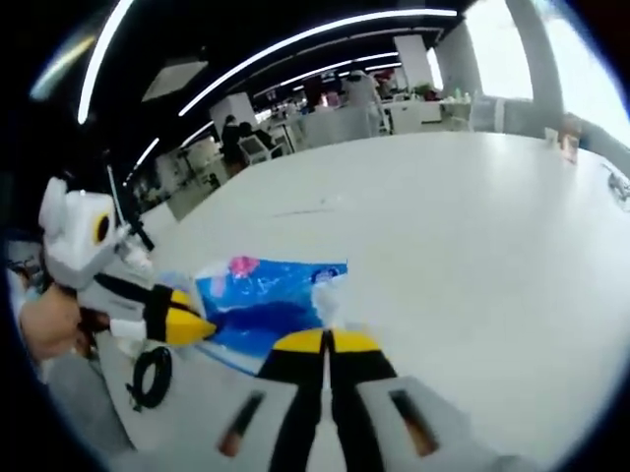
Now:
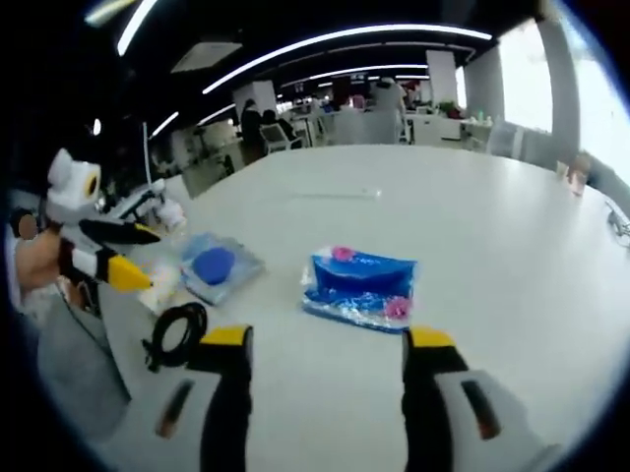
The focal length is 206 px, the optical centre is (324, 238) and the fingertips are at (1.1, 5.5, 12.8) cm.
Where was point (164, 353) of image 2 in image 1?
[143, 395]
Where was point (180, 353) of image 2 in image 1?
[152, 396]
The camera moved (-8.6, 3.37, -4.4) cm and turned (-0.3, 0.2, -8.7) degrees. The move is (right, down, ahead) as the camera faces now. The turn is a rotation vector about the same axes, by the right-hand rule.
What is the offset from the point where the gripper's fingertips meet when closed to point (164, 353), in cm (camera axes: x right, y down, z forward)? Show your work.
In image 1: (143, 395)
Lens distortion: too large to triangulate
Depth by eye ≈ 18.3 cm
Right of the camera ≈ -21.6 cm
Down from the camera ≈ 15.6 cm
Offset = (right, down, depth) − fingertips = (-21.6, 15.6, 18.3) − (1.1, 5.5, 12.8) = (-22.7, 10.1, 5.5) cm
Would closing now pinch that exact spot? no
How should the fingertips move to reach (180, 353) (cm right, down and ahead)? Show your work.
In image 1: (152, 396)
Lens distortion: too large to triangulate
Depth by eye ≈ 18.8 cm
Right of the camera ≈ -18.7 cm
Down from the camera ≈ 14.9 cm
Offset = (right, down, depth) − fingertips = (-18.7, 14.9, 18.8) − (1.1, 5.5, 12.8) = (-19.8, 9.4, 6.0) cm
Would closing now pinch that exact spot? no
